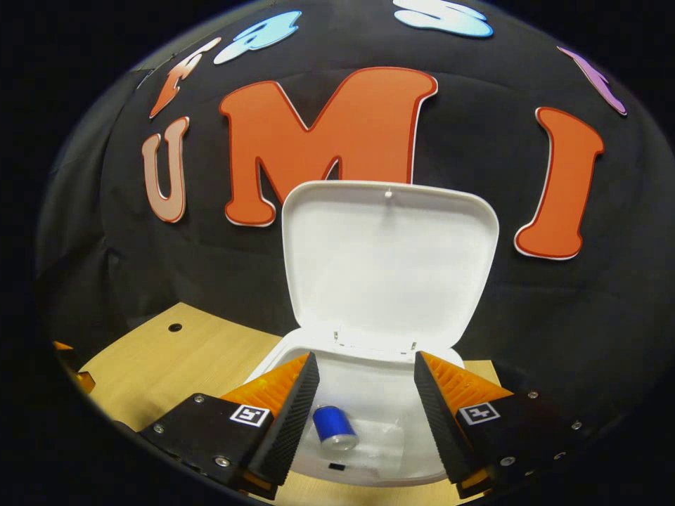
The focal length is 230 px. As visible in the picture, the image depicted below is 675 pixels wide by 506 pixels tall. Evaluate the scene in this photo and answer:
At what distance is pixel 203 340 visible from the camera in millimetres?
541

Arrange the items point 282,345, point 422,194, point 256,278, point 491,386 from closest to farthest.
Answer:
point 491,386 < point 422,194 < point 282,345 < point 256,278

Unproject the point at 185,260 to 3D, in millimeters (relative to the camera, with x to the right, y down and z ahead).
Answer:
(-439, 20, 542)

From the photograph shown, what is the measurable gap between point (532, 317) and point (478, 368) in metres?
0.227

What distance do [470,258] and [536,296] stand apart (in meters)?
0.314

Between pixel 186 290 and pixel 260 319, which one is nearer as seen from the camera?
pixel 260 319

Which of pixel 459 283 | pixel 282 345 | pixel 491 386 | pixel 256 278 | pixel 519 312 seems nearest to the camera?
pixel 491 386

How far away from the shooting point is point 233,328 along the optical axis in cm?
62.0

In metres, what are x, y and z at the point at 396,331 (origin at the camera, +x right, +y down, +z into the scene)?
(0.062, 0.097, 0.226)

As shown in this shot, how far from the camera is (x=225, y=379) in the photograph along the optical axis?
415 mm

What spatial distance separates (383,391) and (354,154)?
374 millimetres

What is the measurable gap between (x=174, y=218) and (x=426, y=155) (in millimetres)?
583

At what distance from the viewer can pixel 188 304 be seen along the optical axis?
0.689 meters

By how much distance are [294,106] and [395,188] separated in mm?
247

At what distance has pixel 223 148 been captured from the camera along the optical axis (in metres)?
0.333

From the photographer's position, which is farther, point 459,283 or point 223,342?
point 223,342

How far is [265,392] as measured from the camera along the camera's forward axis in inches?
3.51

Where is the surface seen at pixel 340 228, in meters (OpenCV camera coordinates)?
(0.003, -0.024, 0.194)

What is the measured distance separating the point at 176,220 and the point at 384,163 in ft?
1.689

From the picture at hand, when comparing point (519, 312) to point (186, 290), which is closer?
point (519, 312)

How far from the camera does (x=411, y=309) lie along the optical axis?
208mm

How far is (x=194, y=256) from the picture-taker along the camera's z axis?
1.689ft

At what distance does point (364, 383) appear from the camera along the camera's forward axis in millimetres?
257
